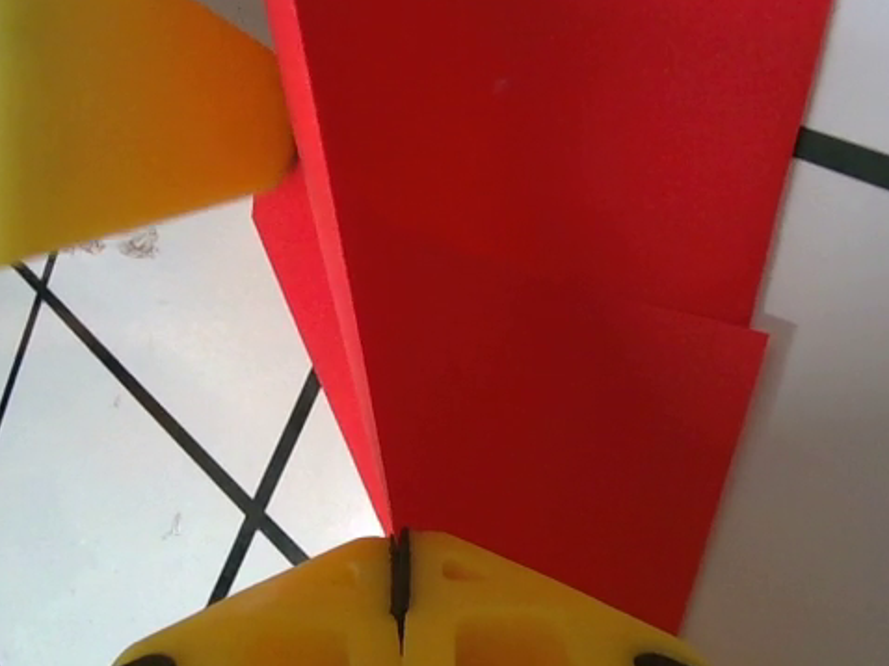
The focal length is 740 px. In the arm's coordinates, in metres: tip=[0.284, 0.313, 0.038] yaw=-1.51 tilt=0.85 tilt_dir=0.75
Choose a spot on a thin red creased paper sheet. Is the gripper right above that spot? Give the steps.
Thin red creased paper sheet: at (575, 134)
Where the gripper would land: (503, 547)
Gap right in the image ~ 0.020 m
Gap up in the image ~ 0.058 m
Image right, in the arm's axes = (cos(yaw), sin(yaw)) = (cos(-1.51), sin(-1.51)) = (0.061, -0.998)
Image up, in the arm's axes = (-sin(yaw), cos(yaw)) = (0.998, 0.061)
Move = gap right * image right + gap up * image up = 0.020 * (0.061, -0.998) + 0.058 * (0.998, 0.061) = (0.059, -0.016) m
New position = tip + move = (0.284, 0.313) + (0.059, -0.016) = (0.343, 0.297) m
Distance to move = sqrt(0.059**2 + (-0.016)**2) = 0.061 m
Lined up (within 0.02 m)? 0.061 >= 0.02, so no
